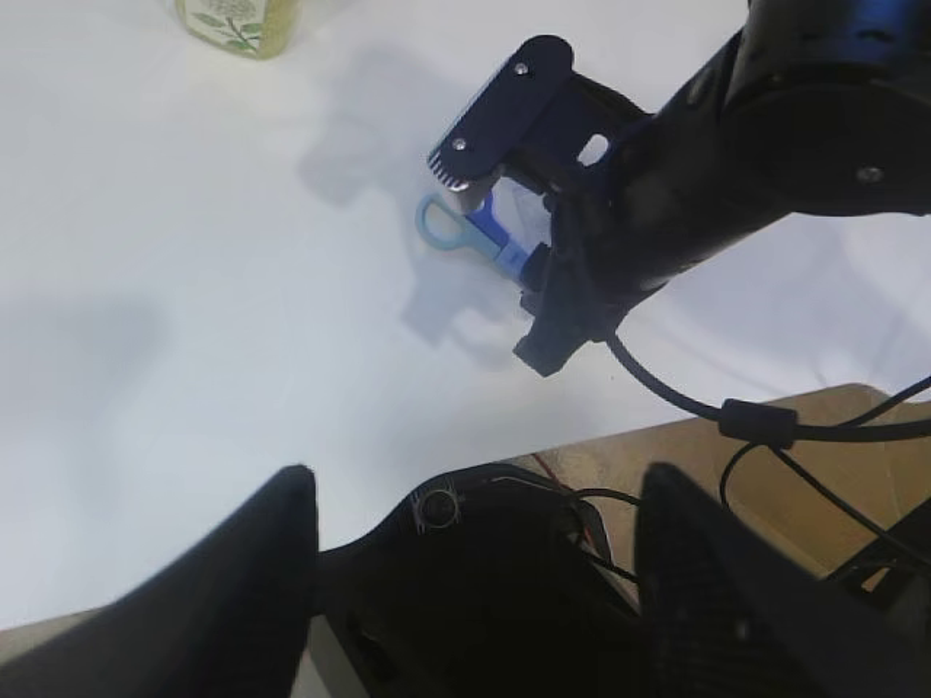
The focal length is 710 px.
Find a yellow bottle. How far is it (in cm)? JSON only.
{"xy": [248, 28], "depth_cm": 36.6}
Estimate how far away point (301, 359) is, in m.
0.382
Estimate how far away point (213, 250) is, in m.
0.375
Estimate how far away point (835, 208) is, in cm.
19.3
